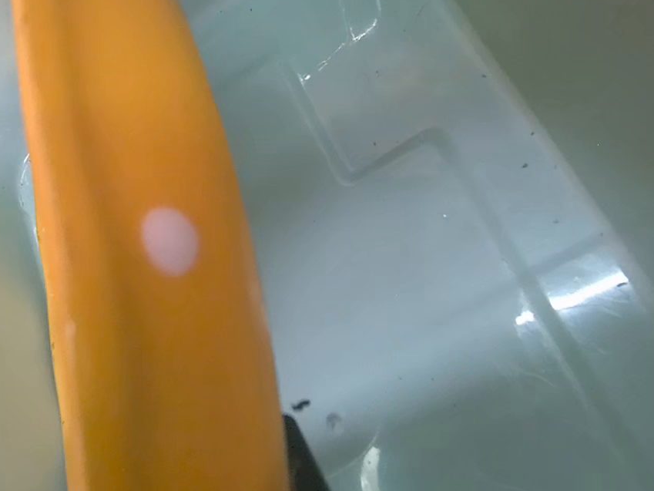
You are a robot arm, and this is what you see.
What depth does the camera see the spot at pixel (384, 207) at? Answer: 18.4 cm
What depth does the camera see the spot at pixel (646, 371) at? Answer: 17.3 cm
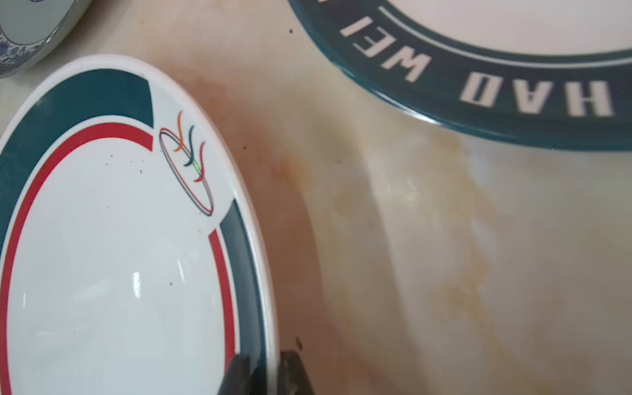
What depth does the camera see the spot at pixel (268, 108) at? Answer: 14.2 cm
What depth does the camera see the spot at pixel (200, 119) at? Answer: 10.7 cm
